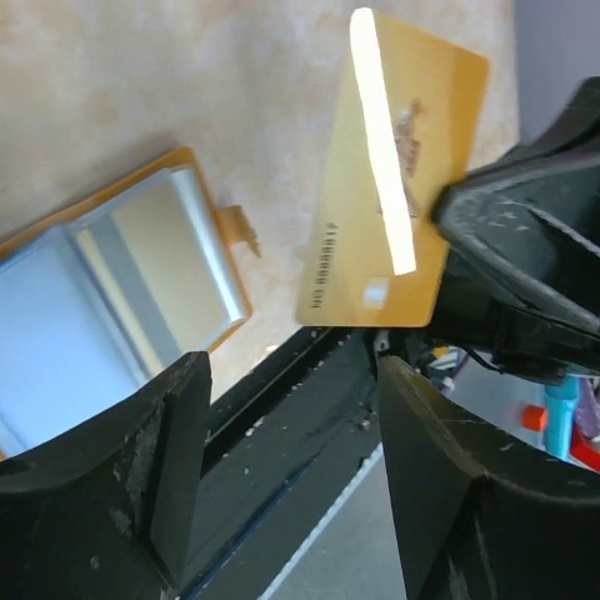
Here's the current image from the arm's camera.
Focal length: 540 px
**Question:** Work out how far the gripper fingertips are from the gold card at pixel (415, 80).
**Answer:** ~0.087m

